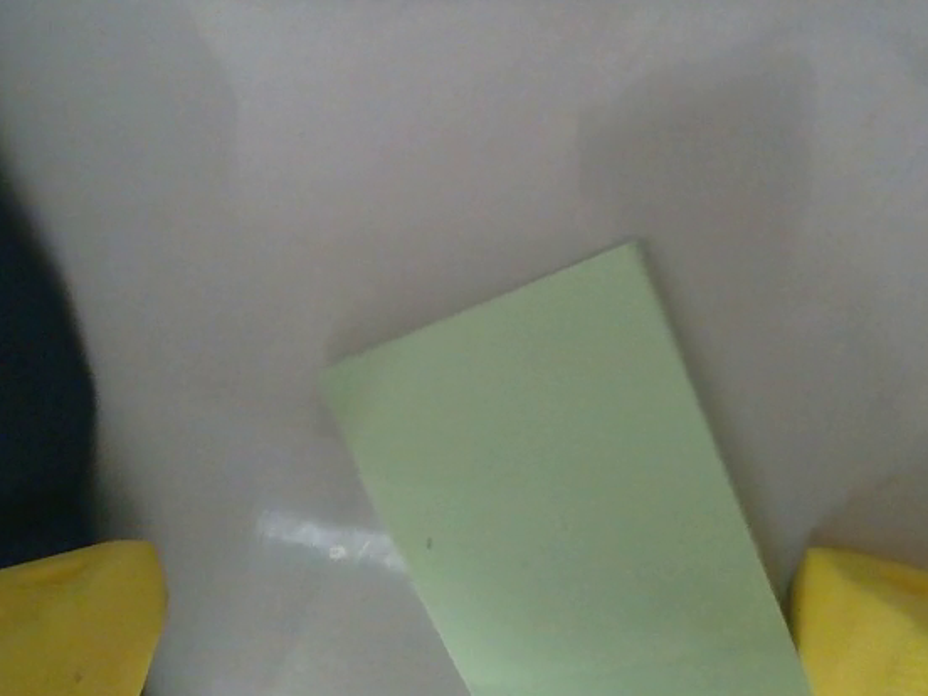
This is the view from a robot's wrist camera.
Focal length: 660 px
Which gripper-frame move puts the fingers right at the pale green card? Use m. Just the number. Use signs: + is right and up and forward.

[+0.017, +0.006, +0.007]

